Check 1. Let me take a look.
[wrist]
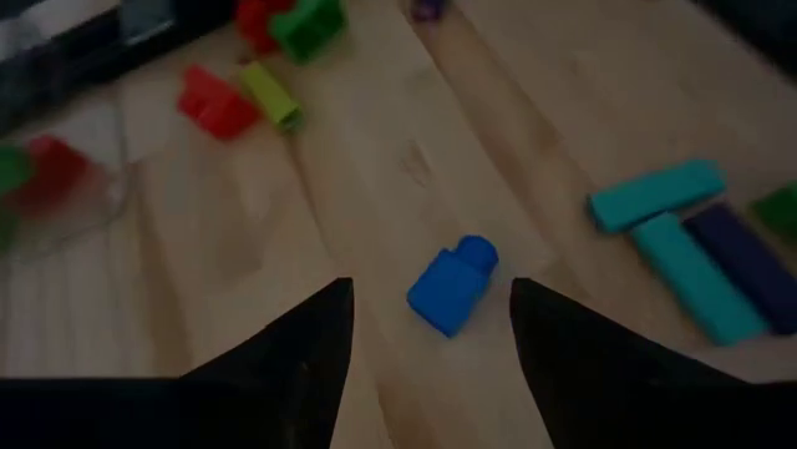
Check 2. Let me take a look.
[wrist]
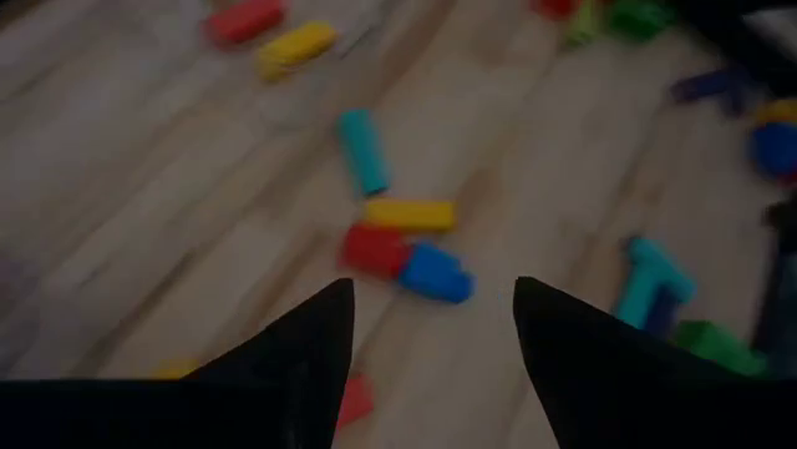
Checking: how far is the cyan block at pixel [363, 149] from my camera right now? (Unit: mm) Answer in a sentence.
Along the camera's viewing axis, the cyan block at pixel [363, 149] is 345 mm out.
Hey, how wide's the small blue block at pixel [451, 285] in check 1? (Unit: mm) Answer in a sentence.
The real-world width of the small blue block at pixel [451, 285] in check 1 is close to 35 mm.
